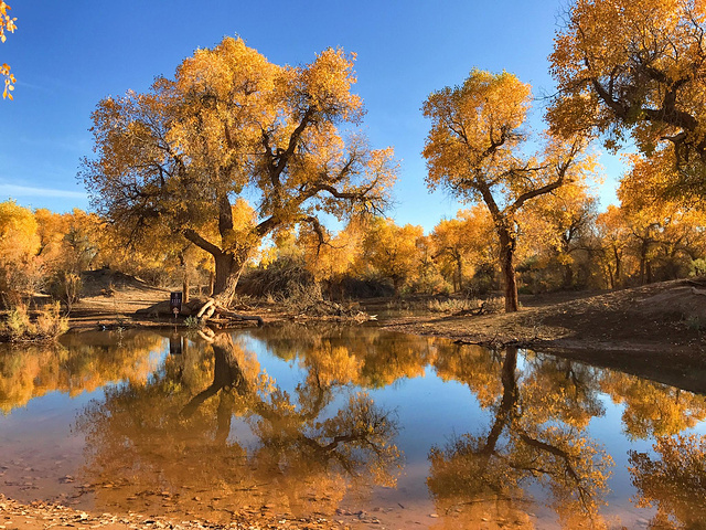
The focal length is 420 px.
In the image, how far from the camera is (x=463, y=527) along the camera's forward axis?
11.9 feet

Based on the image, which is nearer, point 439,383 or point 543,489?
point 543,489

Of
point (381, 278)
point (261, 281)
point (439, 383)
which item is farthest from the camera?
point (381, 278)

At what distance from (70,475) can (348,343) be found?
1077 centimetres

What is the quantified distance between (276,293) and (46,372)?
24035 millimetres

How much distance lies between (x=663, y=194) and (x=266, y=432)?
12.8 metres

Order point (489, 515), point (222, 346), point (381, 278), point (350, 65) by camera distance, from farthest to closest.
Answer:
point (381, 278), point (350, 65), point (222, 346), point (489, 515)

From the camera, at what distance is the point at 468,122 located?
19.6 metres

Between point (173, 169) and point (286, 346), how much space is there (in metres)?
10.2

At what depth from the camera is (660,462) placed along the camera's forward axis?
16.5 feet

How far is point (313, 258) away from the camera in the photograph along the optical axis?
25.8m

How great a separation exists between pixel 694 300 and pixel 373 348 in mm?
9851

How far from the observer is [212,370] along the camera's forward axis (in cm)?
1045

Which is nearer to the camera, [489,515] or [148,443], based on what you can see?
[489,515]

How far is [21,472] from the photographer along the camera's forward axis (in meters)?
4.70

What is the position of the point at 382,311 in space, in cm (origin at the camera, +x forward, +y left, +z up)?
(3141, -218, -350)

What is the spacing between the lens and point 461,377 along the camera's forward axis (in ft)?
31.5

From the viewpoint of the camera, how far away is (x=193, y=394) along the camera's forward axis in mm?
8156

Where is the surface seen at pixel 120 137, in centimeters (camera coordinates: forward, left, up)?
(1794, 991, 544)

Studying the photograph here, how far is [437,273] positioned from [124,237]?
1264 inches

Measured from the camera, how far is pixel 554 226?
1911 centimetres

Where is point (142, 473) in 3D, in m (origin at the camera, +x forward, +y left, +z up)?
(4.64, 2.32, -2.30)

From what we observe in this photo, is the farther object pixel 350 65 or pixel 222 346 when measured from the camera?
pixel 350 65
